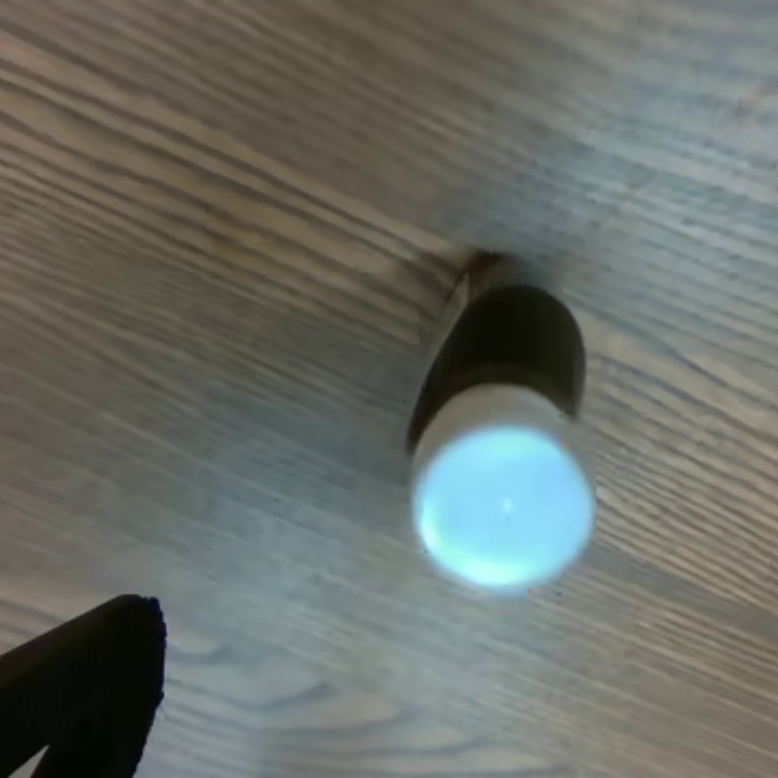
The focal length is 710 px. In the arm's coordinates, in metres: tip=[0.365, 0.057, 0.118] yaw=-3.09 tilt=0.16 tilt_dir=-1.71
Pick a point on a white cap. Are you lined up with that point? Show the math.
White cap: pixel (500, 446)
Where the gripper would land: (485, 574)
Error right in the image ~ 0.002 m
Error up in the image ~ 0.022 m
Image right, in the arm's axes = (cos(yaw), sin(yaw)) = (cos(-3.09), sin(-3.09)) = (-0.999, -0.052)
Image up, in the arm's axes = (-sin(yaw), cos(yaw)) = (0.052, -0.999)
Move = error right * image right + error up * image up = 0.002 * (-0.999, -0.052) + 0.022 * (0.052, -0.999) = (-0.001, -0.022) m
Goal = tip + move = (0.365, 0.057) + (-0.001, -0.022) = (0.364, 0.035) m
Distance to move = sqrt((-0.001)**2 + (-0.022)**2) = 0.022 m
Lined up (within 0.02 m)? 0.022 >= 0.02, so no
